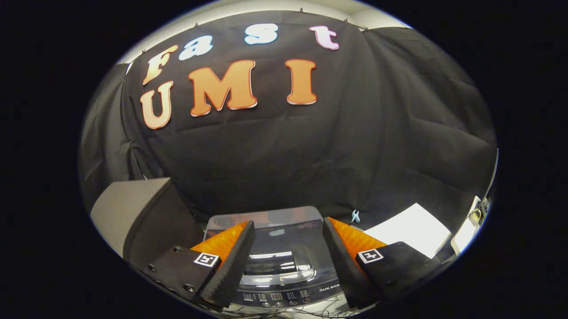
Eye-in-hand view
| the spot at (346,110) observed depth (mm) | 777 |
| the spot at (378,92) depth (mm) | 723 |
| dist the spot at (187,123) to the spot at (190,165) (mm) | 322 |
